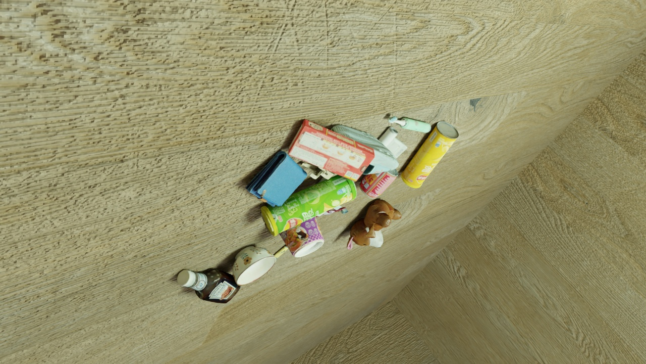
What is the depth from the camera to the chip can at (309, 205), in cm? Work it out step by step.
Edge pixels: (264, 223), (355, 184)
True span parallel to the image plane ≈ 22.4 cm
Apparent span = √((355 - 264)² + (223 - 184)²) = 99 px
Focal length ≈ 460 px
Depth = focal length × true span / apparent span = 460 × 22.4 / 99 = 104.1 cm
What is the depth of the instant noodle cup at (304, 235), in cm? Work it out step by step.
Edge pixels: (285, 245), (319, 229)
True span parallel to the image plane ≈ 9.2 cm
Apparent span = √((319 - 285)² + (245 - 229)²) = 38 px
Depth = focal length × true span / apparent span = 460 × 9.2 / 38 = 111.4 cm
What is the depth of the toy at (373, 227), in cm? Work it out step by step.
Edge pixels: (383, 200), (349, 249)
True span parallel to the image plane ≈ 19.7 cm
Apparent span = √((383 - 349)² + (249 - 200)²) = 60 px
Depth = focal length × true span / apparent span = 460 × 19.7 / 60 = 151.0 cm
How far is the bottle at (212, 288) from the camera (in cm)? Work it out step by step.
Edge pixels: (177, 277), (239, 289)
True span parallel to the image plane ≈ 15.1 cm
Apparent span = √((239 - 177)² + (289 - 277)²) = 63 px
Depth = focal length × true span / apparent span = 460 × 15.1 / 63 = 110.3 cm
